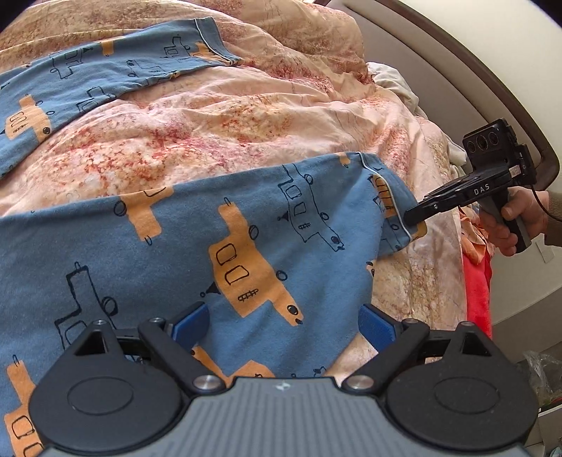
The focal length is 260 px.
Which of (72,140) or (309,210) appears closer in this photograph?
(72,140)

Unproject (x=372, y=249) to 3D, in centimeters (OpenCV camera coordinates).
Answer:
(8.3, 0.4, 23.9)

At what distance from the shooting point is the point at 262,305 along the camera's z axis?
172 mm

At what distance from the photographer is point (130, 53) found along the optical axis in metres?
0.225

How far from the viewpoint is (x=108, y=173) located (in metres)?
0.144

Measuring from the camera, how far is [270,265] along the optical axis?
7.40 inches

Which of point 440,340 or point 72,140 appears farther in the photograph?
point 72,140

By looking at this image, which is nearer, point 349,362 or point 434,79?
point 349,362

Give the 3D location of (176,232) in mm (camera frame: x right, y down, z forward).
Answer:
(-68, -7, 155)

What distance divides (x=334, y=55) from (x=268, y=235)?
71.8 cm

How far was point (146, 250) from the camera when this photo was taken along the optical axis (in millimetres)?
141

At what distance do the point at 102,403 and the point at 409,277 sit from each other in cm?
29.7

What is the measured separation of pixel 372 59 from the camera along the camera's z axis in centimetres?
112.7

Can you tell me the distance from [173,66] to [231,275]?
0.926ft

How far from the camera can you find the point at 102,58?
20.0cm

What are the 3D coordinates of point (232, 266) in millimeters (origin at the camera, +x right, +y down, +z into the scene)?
(-34, 14, 170)

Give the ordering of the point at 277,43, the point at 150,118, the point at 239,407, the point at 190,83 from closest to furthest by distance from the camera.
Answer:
1. the point at 239,407
2. the point at 150,118
3. the point at 190,83
4. the point at 277,43

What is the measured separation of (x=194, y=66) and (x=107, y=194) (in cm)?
23.1

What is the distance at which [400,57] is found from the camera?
1043mm

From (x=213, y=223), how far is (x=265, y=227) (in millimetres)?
43

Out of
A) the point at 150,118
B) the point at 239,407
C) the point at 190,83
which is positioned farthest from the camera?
the point at 190,83

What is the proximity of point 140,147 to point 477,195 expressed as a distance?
1.040 ft

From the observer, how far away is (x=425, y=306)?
275mm
